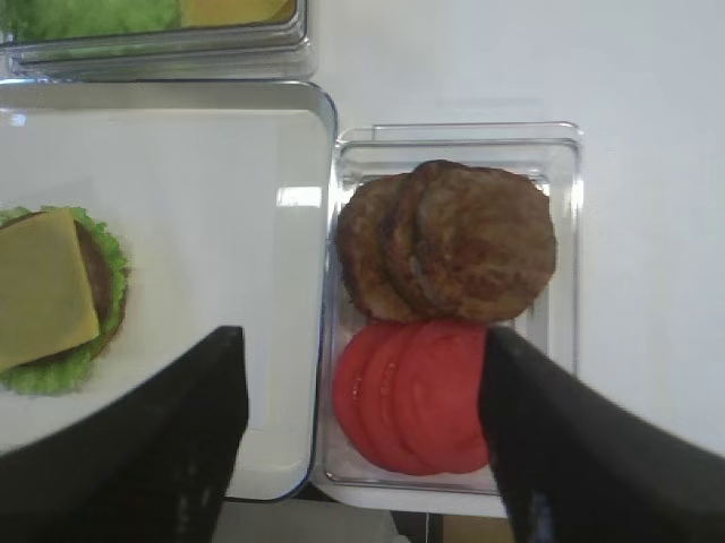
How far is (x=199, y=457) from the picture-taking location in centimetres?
9.3

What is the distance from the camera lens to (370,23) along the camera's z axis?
1.213ft

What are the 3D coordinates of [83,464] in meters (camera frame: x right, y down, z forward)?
(-0.033, 0.024, 0.064)

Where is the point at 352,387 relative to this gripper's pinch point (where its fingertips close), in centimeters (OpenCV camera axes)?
(-0.7, 4.7, 17.7)

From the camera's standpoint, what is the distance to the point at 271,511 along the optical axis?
0.338 meters

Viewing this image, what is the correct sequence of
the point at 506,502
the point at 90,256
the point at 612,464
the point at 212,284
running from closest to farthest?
1. the point at 612,464
2. the point at 506,502
3. the point at 90,256
4. the point at 212,284

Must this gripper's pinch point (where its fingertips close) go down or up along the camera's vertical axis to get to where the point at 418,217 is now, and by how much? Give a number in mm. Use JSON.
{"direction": "up", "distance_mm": 44}

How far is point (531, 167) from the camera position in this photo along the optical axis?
0.313 m

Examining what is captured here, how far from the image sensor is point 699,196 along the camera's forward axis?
0.334m

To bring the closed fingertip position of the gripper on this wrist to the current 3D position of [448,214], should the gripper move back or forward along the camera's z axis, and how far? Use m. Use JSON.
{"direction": "forward", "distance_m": 0.167}

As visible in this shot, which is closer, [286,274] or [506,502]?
[506,502]

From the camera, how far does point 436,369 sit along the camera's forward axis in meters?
0.308

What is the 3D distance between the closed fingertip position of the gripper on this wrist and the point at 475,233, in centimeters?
19.2

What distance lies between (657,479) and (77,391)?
381 mm

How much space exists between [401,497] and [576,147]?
22.7 centimetres

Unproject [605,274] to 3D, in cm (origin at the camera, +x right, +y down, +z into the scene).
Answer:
(14.5, 1.2, 33.6)

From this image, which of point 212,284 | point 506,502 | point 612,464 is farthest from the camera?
point 212,284

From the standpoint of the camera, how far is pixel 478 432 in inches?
12.20

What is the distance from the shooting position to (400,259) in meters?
0.293

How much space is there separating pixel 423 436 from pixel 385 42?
0.248 m

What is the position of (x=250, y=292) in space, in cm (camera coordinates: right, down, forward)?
(-7.5, 2.5, 35.9)

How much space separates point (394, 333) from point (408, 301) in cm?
2.1

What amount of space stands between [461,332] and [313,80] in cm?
19.1

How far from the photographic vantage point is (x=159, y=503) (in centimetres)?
7.5

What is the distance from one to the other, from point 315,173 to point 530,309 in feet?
0.527

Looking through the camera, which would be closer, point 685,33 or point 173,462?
point 173,462

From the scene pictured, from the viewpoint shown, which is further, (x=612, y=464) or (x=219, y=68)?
(x=219, y=68)
